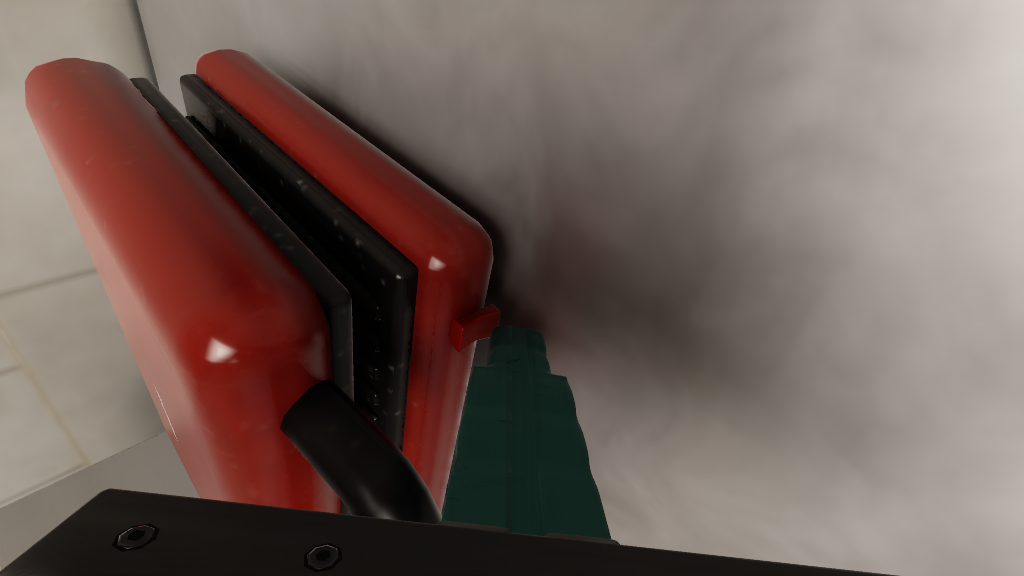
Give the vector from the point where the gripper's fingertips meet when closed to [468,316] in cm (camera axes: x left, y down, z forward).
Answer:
(1.8, -1.6, -1.2)

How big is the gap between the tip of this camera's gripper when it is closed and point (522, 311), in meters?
0.02

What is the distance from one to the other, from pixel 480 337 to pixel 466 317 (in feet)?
0.05

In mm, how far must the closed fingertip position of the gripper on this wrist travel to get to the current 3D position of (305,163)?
124

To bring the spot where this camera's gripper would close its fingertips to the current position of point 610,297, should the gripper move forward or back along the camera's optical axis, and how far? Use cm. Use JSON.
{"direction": "back", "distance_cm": 2.5}

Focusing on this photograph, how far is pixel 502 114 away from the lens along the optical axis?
18.7 cm

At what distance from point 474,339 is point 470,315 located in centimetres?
1.2

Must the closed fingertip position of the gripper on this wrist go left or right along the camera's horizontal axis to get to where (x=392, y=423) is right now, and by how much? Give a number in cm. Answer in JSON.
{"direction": "left", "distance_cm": 5.7}

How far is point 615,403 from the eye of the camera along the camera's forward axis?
0.20 meters

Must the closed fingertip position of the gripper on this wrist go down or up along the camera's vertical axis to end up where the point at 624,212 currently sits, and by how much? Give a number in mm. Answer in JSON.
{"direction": "up", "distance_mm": 53}

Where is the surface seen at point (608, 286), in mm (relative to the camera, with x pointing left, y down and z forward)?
(-35, -1, 180)

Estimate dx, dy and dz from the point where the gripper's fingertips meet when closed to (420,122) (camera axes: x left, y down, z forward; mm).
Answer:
(43, -103, 17)

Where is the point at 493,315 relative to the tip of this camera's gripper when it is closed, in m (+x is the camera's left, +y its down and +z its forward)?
(0.009, -0.017, -0.007)

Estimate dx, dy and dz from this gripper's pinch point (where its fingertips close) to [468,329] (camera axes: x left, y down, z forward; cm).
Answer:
(1.8, -1.1, -1.4)

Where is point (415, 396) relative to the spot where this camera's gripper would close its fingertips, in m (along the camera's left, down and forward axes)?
(0.045, 0.021, 0.017)

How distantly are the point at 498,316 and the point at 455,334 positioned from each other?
0.02m

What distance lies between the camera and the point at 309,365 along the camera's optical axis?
0.15 metres

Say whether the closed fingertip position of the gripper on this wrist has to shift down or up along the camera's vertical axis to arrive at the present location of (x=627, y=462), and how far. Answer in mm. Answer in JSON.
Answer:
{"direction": "down", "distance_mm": 45}

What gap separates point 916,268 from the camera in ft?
0.38

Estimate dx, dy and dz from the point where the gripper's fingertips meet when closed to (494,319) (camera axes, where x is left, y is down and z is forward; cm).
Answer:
(0.8, -1.5, -0.5)
